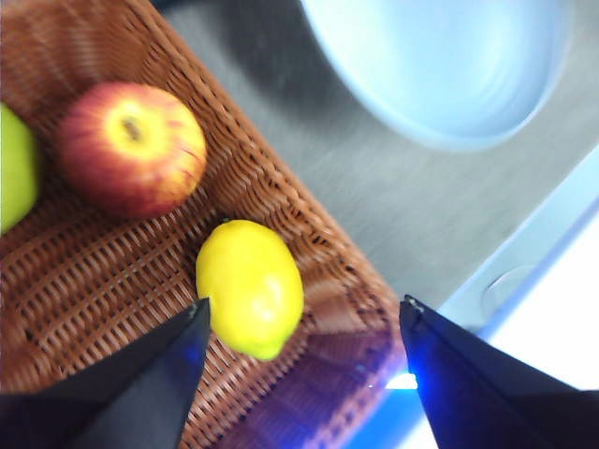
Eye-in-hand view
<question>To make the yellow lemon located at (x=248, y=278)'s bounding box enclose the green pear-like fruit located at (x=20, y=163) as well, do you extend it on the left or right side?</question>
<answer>left</answer>
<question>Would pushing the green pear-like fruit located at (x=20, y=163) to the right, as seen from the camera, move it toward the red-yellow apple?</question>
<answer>yes</answer>
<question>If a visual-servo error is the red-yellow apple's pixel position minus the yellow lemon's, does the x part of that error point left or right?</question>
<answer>left</answer>
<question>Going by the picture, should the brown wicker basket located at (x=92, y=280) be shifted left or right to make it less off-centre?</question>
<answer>right</answer>
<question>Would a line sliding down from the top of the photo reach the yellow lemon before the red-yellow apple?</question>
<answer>no</answer>
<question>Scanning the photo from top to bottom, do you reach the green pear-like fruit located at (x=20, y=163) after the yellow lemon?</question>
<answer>no</answer>
